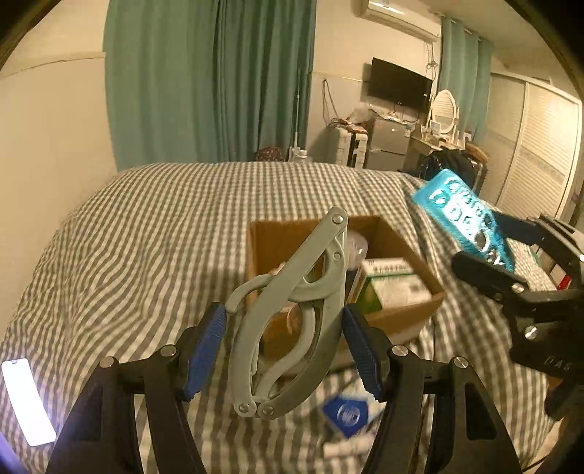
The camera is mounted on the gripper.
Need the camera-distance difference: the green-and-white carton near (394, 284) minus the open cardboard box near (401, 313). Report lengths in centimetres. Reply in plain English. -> Roughly 4.6 centimeters.
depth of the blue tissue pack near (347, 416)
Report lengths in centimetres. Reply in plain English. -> Somewhere near 18.2 centimeters.
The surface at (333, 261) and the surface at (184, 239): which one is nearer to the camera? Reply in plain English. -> Looks like the surface at (333, 261).
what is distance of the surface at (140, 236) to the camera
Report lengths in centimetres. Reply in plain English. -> Somewhere near 41.1 centimeters.
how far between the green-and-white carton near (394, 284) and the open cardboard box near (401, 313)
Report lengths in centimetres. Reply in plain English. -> Roughly 5.3 centimeters.
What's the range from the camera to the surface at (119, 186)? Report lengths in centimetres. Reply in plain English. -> About 46.3 centimeters.
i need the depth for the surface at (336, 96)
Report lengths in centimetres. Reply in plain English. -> About 179.4 centimeters.
